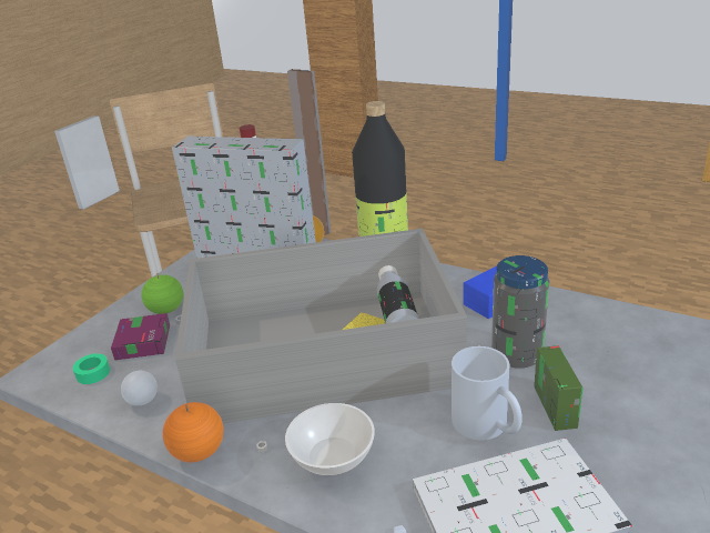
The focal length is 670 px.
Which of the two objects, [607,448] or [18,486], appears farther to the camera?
[18,486]

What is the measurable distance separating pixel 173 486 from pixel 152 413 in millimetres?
1197

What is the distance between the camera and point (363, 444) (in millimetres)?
835

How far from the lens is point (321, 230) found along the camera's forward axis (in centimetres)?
129.5

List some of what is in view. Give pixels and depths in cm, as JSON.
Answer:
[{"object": "bottle", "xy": [379, 176], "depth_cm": 108.6}, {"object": "ball", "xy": [139, 388], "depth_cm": 92.5}, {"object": "book", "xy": [520, 495], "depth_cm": 74.7}]

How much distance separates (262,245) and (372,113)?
0.284 metres

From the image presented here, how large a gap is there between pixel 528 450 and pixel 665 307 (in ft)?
6.782

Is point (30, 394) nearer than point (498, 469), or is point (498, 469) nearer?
point (498, 469)

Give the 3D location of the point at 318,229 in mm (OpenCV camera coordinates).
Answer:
(-70, -72, 1289)

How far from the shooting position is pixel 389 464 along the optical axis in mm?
822

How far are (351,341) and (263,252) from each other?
274mm

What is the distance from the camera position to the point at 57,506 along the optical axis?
6.489 feet

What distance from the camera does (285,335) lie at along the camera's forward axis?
1.067 meters

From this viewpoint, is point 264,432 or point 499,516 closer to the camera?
point 499,516

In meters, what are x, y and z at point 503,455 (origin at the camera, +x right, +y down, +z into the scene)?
(0.178, 0.227, 0.799)

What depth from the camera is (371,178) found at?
3.577 feet

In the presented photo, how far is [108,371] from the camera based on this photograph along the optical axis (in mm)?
1021

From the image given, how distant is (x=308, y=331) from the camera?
3.520 feet
